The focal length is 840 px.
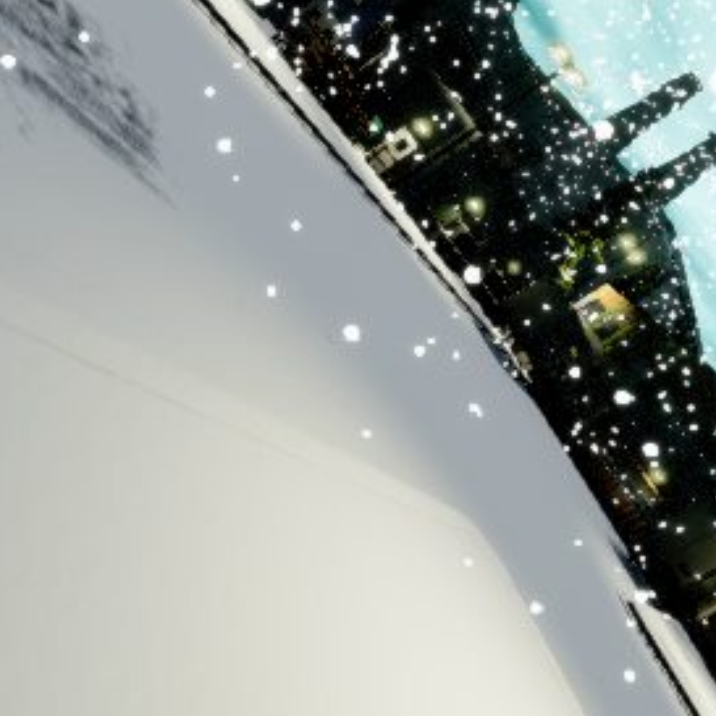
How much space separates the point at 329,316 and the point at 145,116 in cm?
445

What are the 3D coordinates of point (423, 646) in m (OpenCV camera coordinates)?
(0.59, 2.57, 7.94)

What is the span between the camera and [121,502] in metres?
4.86

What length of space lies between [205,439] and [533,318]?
34.7 m

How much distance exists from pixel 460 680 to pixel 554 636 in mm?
7154

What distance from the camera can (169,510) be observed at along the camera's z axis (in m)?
5.26

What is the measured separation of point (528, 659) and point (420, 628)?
11.9 feet

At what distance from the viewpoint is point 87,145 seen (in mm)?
8311

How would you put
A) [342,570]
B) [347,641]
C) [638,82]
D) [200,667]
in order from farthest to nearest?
[638,82] → [342,570] → [347,641] → [200,667]

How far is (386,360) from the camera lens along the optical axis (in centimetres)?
1578

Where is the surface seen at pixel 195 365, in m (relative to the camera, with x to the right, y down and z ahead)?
(-1.47, 0.04, 7.62)

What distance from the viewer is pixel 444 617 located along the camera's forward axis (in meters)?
9.01

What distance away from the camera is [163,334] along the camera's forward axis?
740 cm

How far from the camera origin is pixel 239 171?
1393 centimetres

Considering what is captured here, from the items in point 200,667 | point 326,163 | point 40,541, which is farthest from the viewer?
point 326,163

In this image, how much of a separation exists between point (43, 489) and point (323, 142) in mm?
24243

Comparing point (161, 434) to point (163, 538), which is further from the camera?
point (161, 434)

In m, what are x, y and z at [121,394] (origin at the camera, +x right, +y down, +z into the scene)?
(-1.55, 0.22, 5.55)

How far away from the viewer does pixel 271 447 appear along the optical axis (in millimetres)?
7378

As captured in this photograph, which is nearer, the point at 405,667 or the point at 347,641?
the point at 347,641

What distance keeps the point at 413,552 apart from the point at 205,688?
4.93 metres

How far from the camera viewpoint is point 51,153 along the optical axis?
7393 mm

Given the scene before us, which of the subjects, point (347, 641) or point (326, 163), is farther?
point (326, 163)
